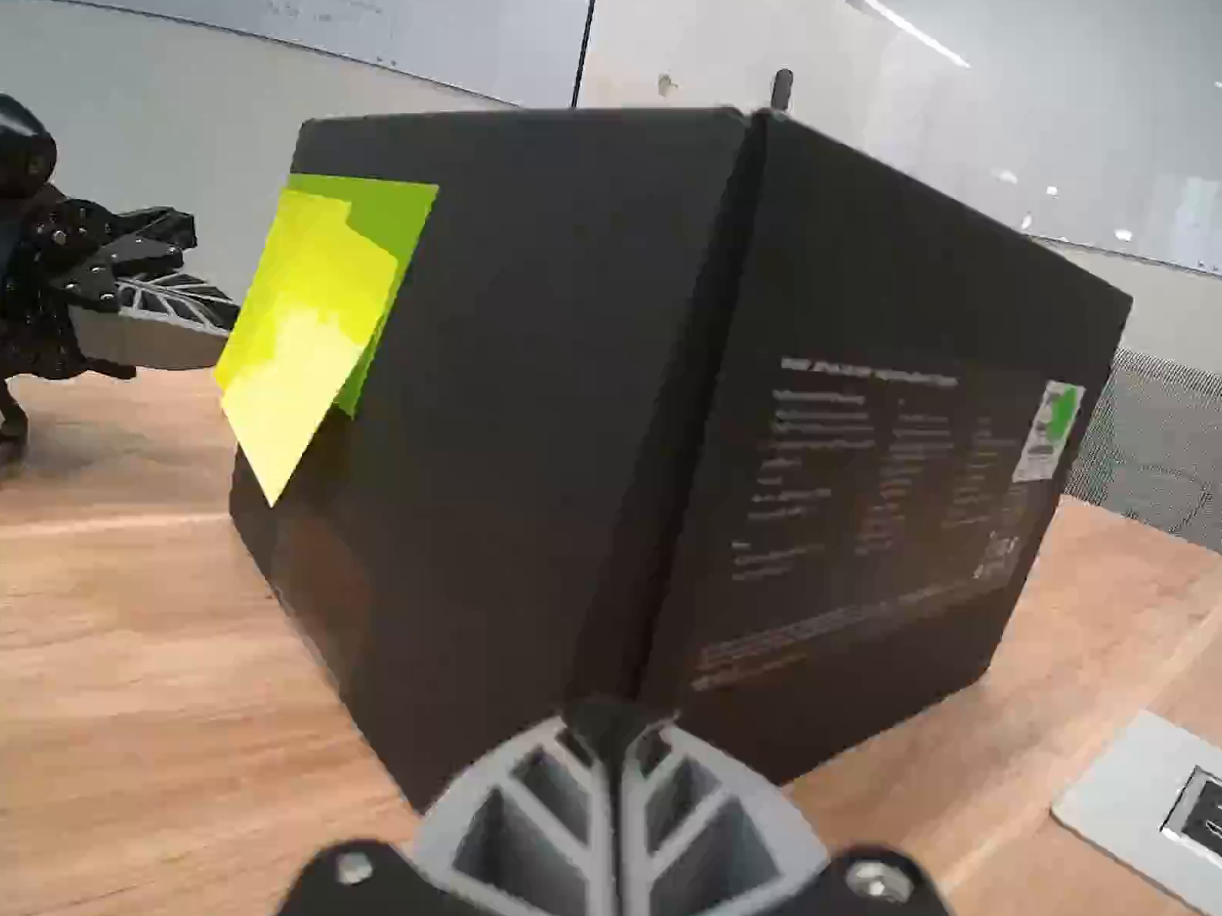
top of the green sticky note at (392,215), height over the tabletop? Its top is 5.3 in up.
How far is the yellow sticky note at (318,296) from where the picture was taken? I'd estimate 8.8 in.
